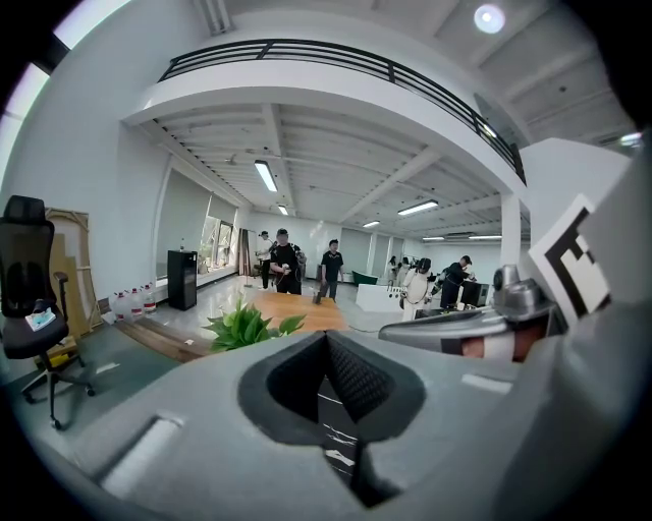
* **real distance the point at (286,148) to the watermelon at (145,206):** Watermelon not found.
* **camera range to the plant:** 0.28 m.
